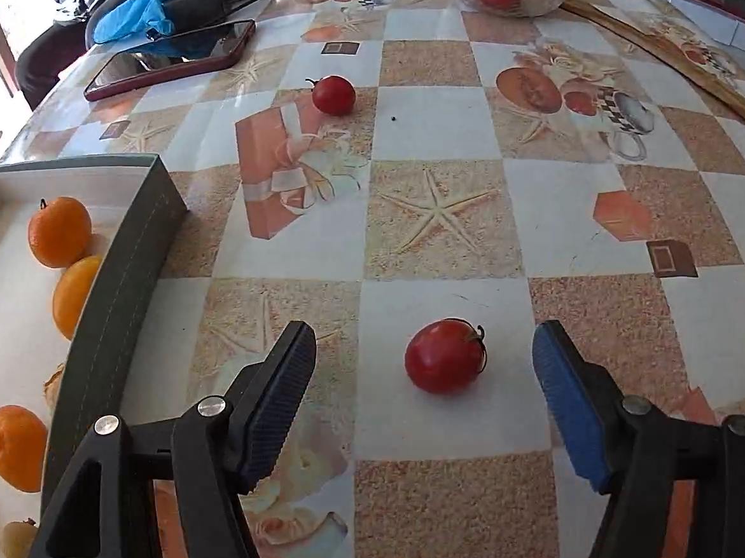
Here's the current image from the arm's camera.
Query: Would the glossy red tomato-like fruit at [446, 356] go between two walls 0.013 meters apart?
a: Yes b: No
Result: b
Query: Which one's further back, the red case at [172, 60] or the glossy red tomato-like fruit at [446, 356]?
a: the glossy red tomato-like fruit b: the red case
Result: b
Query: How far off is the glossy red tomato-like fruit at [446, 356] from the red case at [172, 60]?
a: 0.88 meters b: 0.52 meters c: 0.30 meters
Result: c
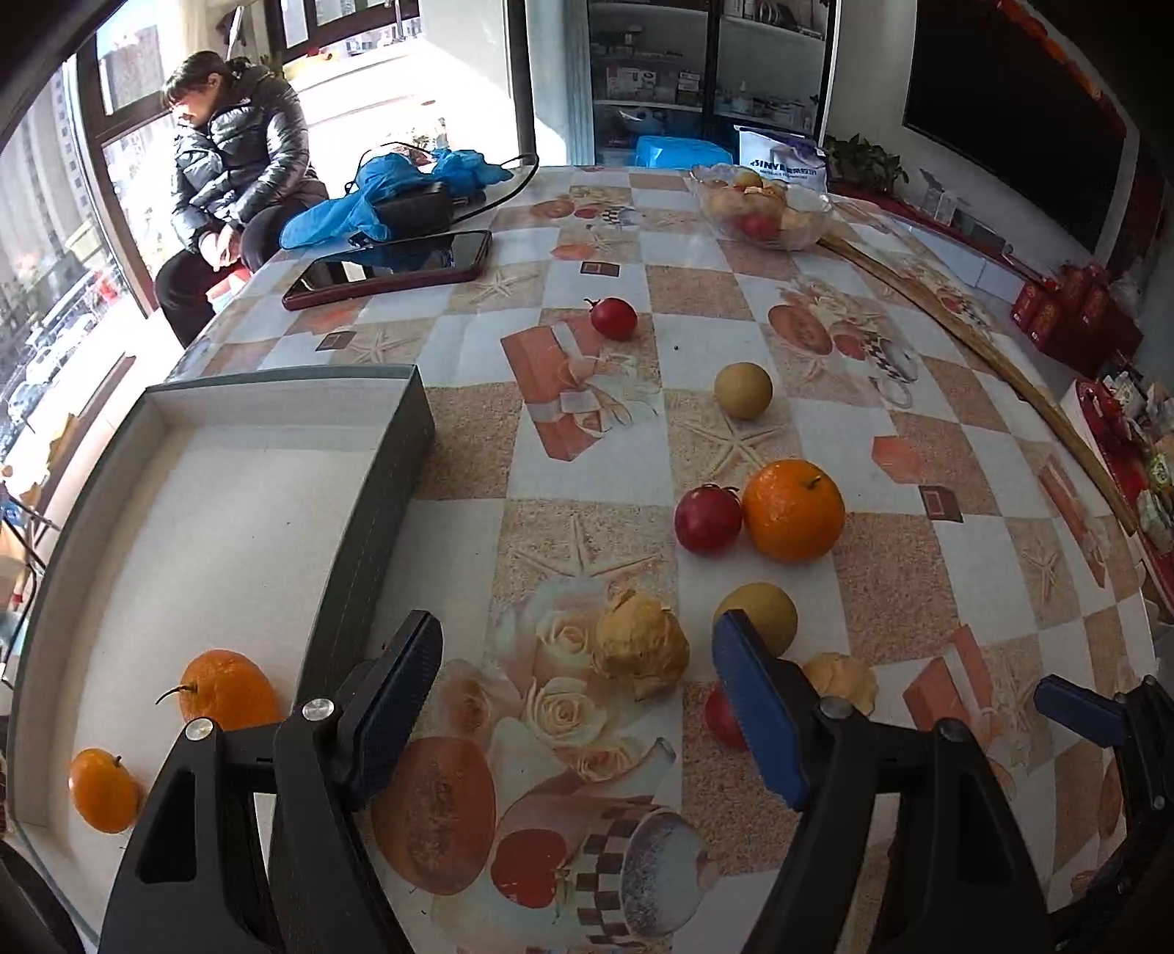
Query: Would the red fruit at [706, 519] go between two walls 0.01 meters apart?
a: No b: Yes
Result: a
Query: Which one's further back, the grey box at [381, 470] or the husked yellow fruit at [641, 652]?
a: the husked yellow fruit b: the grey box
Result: b
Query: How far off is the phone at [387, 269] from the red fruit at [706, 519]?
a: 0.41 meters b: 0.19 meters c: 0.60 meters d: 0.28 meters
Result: d
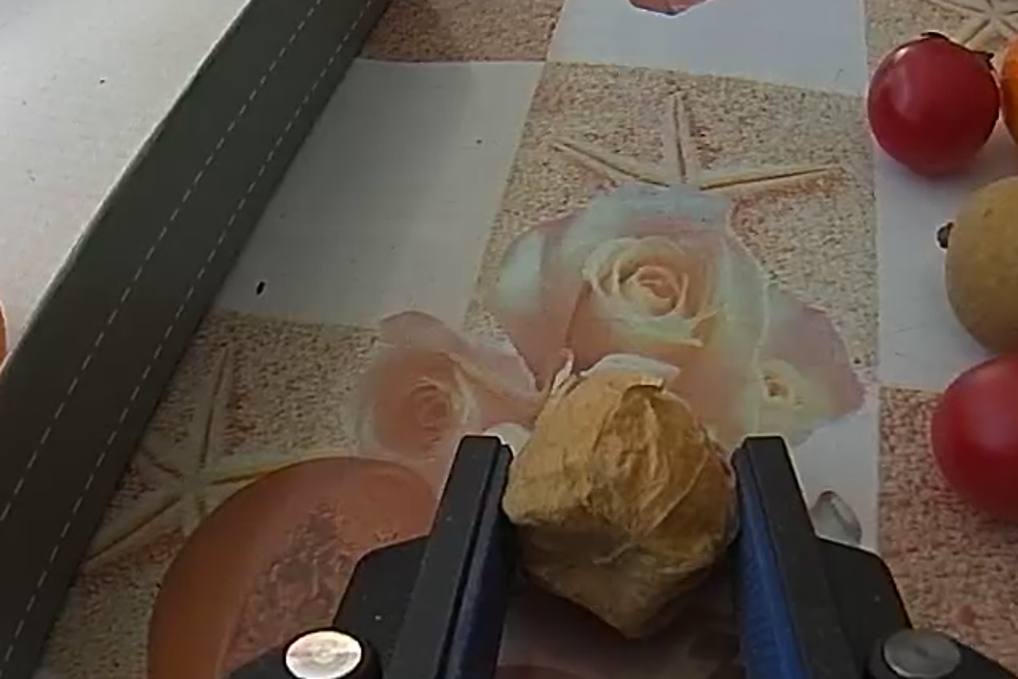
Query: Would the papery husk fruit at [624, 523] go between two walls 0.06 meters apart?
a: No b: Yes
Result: b
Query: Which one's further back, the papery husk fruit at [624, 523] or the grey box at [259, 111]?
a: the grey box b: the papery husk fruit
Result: a
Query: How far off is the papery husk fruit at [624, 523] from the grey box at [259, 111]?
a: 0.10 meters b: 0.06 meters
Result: a
